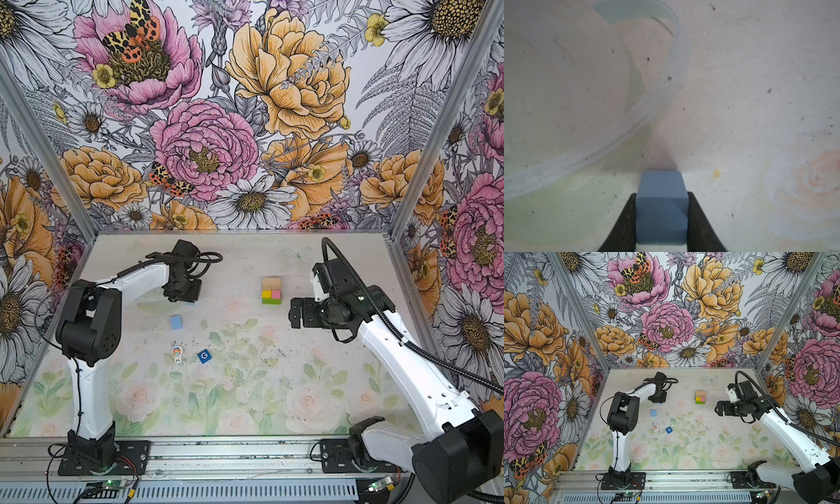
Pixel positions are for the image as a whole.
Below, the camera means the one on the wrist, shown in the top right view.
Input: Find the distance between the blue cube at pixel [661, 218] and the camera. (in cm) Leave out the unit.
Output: 7.9
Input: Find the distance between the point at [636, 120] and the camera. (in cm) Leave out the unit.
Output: 10.5
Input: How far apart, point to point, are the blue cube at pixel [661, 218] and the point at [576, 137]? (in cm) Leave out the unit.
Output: 8.2
